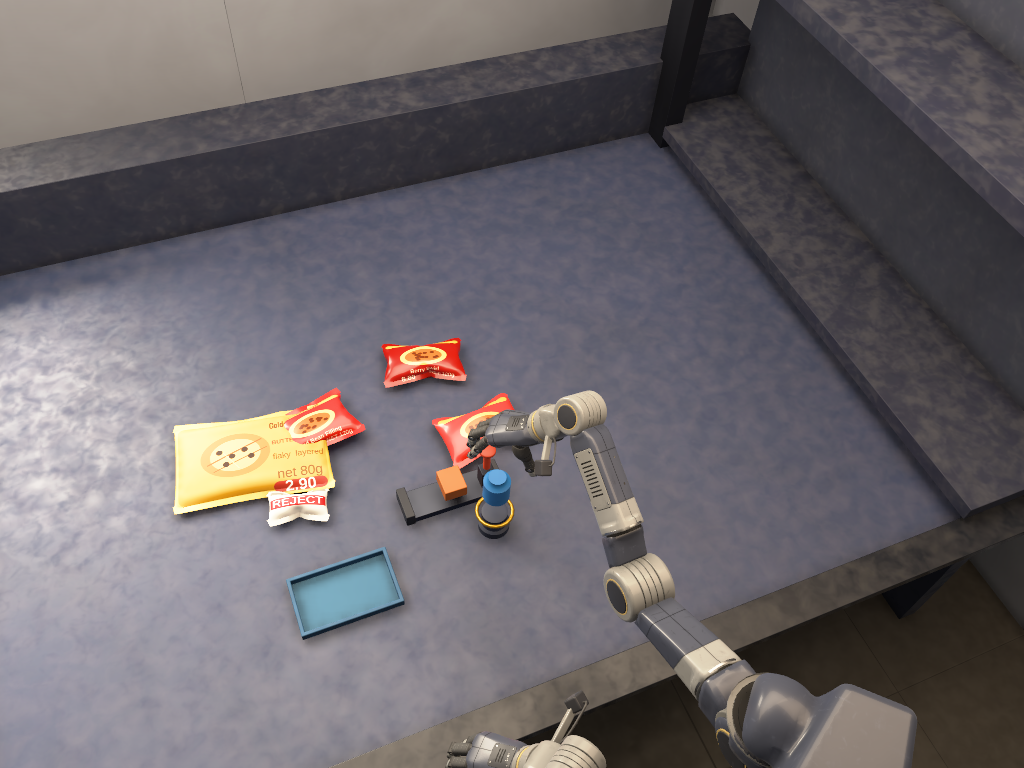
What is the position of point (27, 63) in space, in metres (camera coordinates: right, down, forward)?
(-1.361, -0.900, 2.531)

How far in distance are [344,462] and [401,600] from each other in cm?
36.8

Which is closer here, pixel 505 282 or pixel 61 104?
pixel 505 282

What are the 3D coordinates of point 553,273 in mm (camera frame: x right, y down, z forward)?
(111, -297, 2419)

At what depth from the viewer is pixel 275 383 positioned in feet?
7.040

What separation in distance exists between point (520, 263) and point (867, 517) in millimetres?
1078

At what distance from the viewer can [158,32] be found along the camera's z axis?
8.552 feet

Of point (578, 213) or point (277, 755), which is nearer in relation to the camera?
point (277, 755)

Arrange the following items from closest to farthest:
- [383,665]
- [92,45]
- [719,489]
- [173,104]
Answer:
1. [383,665]
2. [719,489]
3. [92,45]
4. [173,104]

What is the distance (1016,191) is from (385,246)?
1498 mm

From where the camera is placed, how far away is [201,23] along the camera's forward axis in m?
2.635

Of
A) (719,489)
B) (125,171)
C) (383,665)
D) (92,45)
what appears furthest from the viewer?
(92,45)

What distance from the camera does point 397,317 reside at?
229.3cm

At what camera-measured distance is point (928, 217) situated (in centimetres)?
223.1

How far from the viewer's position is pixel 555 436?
1.500m

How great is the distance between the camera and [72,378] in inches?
83.54

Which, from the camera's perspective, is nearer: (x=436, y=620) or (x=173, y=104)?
(x=436, y=620)

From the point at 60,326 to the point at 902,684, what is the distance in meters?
2.488

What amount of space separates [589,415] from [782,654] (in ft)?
5.084

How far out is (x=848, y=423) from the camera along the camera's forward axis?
2.168 meters

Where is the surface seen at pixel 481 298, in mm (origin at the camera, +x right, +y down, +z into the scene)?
(-80, -223, 2349)

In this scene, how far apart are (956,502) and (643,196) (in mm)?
1194

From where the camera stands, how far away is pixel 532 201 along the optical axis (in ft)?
8.497
